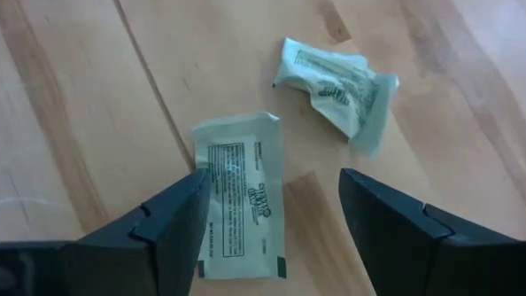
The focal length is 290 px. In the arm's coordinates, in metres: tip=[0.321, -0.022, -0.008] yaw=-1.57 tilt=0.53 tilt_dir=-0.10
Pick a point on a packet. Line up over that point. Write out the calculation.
Packet: pixel (239, 141)
Spot straight below the gripper: (281, 185)
Offset right in the picture ~ -0.016 m
Offset up in the picture ~ 0.016 m
Picture right, in the arm's axes = (cos(yaw), sin(yaw)) = (cos(-1.57), sin(-1.57)) = (0.001, -1.000)
Picture up, in the arm's axes = (-sin(yaw), cos(yaw)) = (1.000, 0.001)
Move = offset right * picture right + offset up * picture up = -0.016 * (0.001, -1.000) + 0.016 * (1.000, 0.001) = (0.016, 0.016) m
Goal = tip + move = (0.321, -0.022) + (0.016, 0.016) = (0.337, -0.006) m
Distance to move = sqrt(0.016**2 + 0.016**2) = 0.023 m
Lined up already (within 0.02 m)? 0.023 >= 0.02, so no
